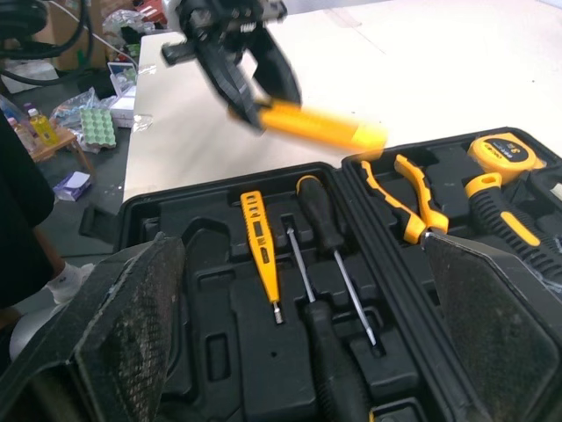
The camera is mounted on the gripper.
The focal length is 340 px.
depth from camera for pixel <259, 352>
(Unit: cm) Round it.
20 cm.
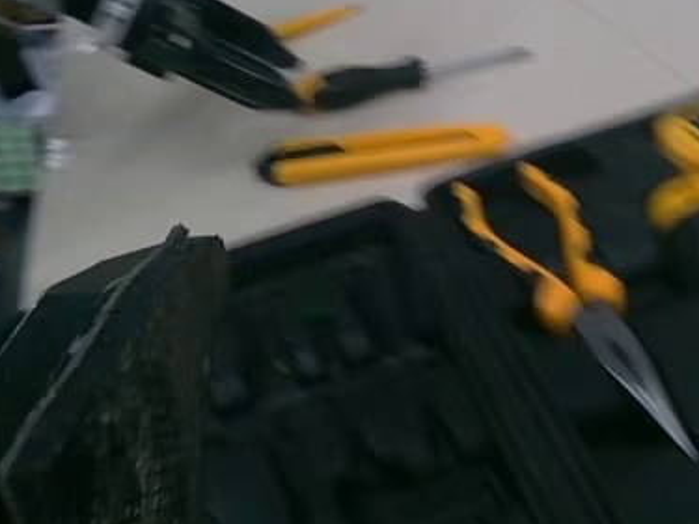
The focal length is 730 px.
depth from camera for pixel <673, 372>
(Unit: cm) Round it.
25 cm.
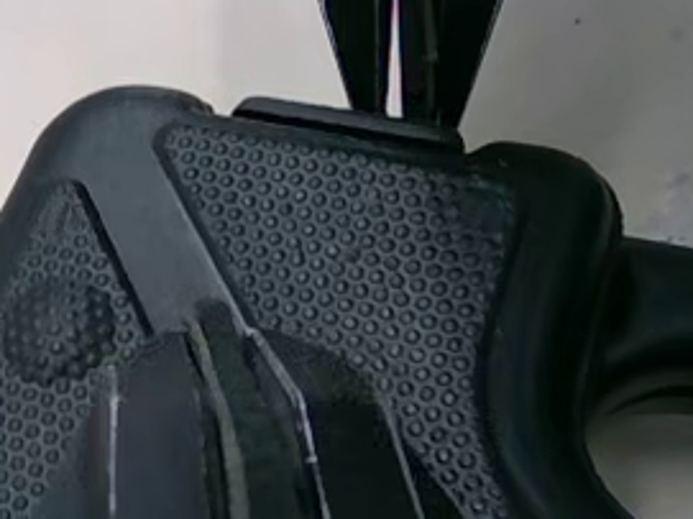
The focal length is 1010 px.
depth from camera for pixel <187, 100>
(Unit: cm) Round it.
13 cm.
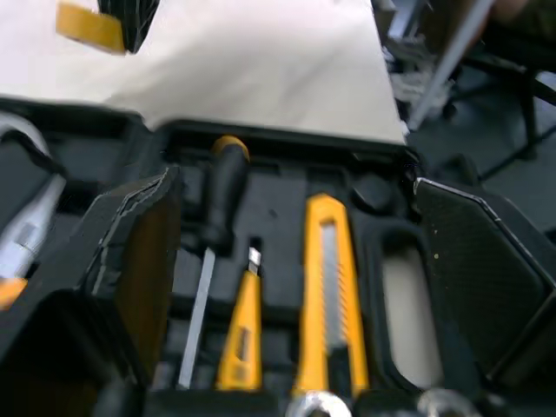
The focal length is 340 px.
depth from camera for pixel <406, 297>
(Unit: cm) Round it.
20 cm.
